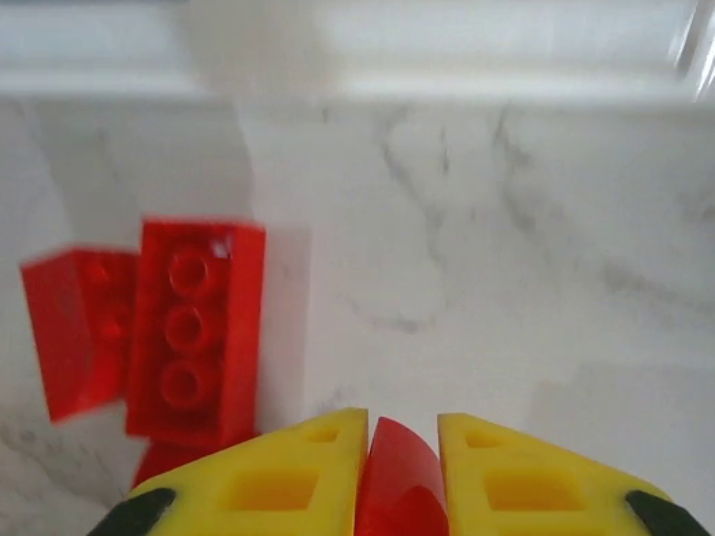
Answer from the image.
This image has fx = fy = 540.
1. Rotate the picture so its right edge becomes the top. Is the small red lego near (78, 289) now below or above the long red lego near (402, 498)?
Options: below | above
below
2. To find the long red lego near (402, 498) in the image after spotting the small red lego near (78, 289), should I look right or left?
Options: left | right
right
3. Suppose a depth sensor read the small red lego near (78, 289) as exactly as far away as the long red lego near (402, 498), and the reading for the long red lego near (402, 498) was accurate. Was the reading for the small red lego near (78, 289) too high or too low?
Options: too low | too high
too low
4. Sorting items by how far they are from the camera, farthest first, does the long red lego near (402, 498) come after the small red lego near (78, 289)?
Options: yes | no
yes
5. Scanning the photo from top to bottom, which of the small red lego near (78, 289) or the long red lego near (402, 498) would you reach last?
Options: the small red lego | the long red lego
the long red lego
